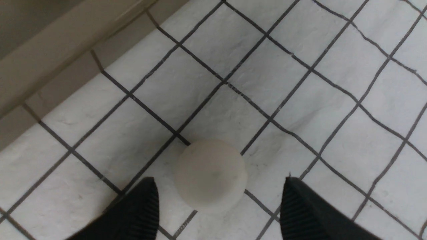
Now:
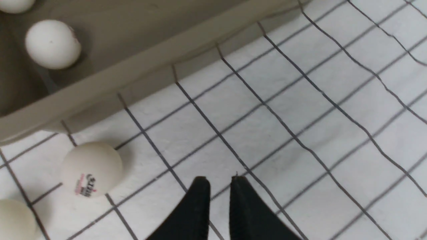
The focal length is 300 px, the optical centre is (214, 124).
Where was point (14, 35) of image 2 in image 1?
out of view
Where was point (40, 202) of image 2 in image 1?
out of view
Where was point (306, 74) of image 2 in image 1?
[268, 32]
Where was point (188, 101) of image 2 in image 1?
[126, 95]
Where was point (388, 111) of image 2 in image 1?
[370, 66]
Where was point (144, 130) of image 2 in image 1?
[73, 148]
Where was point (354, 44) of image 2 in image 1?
out of view
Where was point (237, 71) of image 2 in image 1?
[181, 42]
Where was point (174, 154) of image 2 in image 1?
[123, 173]
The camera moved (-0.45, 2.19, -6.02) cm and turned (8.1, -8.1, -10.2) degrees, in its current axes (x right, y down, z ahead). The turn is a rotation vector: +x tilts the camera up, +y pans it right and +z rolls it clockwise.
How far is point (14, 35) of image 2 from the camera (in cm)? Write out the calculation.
Same point in image 1: out of view, so can't triangulate
Depth by eye ≈ 26.6 cm
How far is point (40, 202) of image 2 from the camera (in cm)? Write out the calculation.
Same point in image 1: out of view, so can't triangulate
Depth by eye ≈ 22.0 cm
